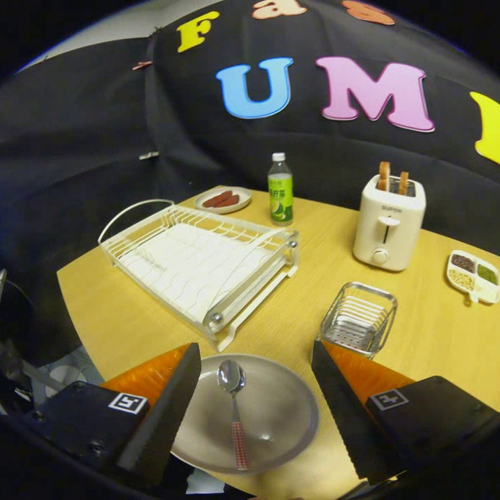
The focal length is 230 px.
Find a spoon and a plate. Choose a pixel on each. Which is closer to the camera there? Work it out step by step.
Spoon: pixel (232, 382), depth ≈ 22.9 cm
Plate: pixel (238, 189), depth ≈ 80.2 cm
Depths: 22.9 < 80.2
Closer: spoon
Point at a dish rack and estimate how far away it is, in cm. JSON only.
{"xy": [207, 259], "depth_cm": 47.6}
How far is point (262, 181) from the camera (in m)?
0.841
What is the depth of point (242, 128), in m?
0.722
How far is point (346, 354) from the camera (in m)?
0.119
